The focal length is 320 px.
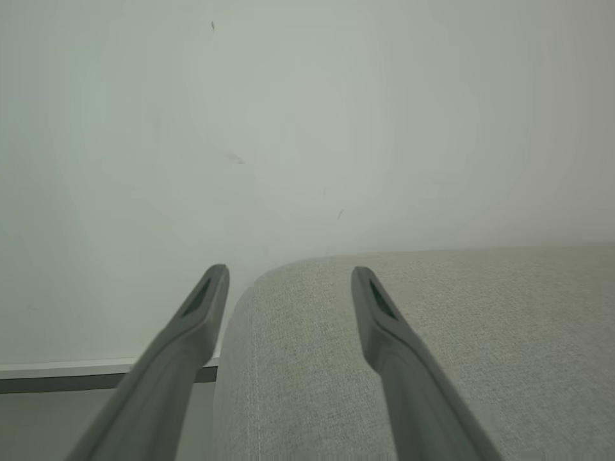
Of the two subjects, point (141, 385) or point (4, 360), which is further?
point (4, 360)

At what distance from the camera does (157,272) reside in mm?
495

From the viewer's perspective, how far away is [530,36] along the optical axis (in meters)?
0.453

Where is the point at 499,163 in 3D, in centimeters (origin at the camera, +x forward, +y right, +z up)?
(52.2, 30.6, 10.7)

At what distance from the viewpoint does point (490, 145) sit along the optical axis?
508mm

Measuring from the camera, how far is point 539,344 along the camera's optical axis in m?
0.216

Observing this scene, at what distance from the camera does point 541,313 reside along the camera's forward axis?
0.817ft

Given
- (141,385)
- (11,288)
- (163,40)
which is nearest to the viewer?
(141,385)

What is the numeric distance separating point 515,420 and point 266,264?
1.325ft

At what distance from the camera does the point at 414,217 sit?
537mm

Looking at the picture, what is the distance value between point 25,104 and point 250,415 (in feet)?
1.500

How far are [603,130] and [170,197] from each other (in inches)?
27.33

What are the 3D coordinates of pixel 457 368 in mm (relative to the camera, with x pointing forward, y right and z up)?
(203, 99, -91)

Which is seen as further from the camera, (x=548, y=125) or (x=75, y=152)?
(x=548, y=125)

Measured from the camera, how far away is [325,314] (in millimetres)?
266

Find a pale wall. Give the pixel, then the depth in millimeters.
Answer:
(206,127), 429 millimeters

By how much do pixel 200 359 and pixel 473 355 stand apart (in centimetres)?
19.8

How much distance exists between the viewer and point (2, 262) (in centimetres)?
44.4
